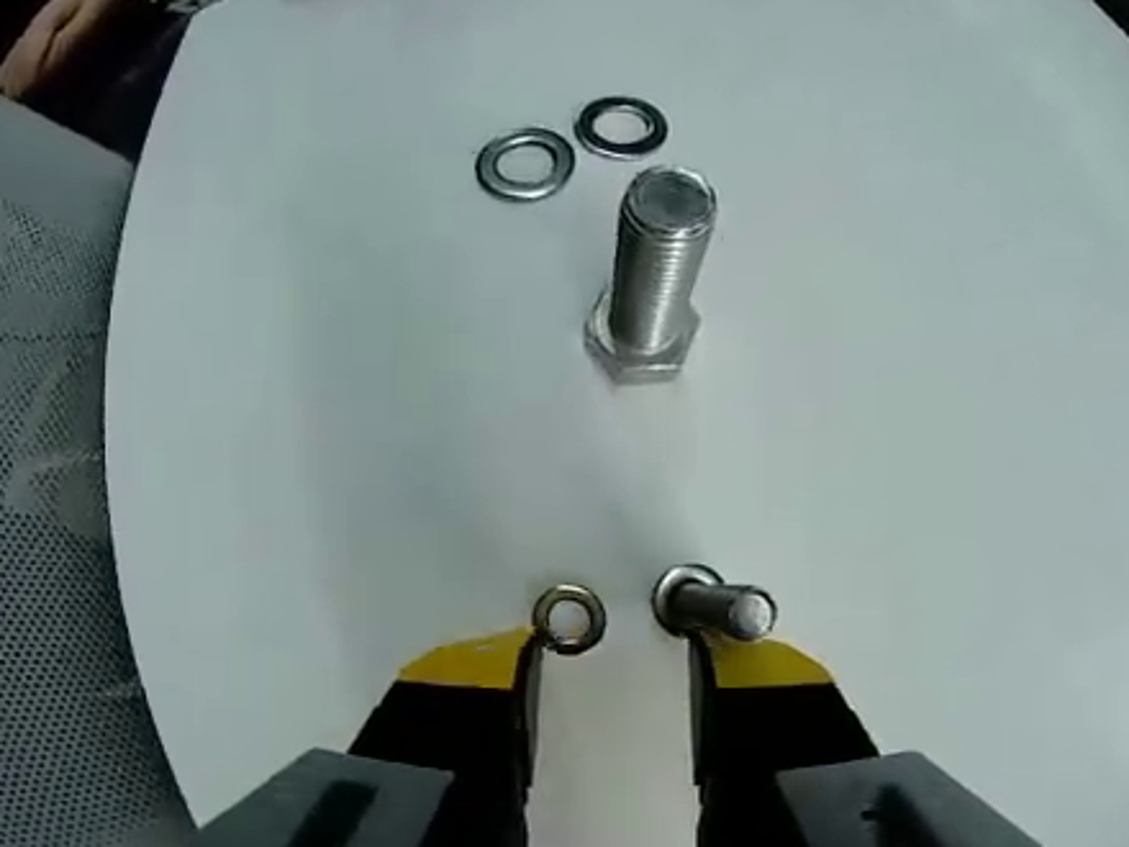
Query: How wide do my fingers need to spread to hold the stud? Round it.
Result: 2 centimetres
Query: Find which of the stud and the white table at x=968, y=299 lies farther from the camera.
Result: the white table
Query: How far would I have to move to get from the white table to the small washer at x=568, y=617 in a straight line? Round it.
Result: 18 centimetres
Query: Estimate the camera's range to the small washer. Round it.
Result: 13 centimetres
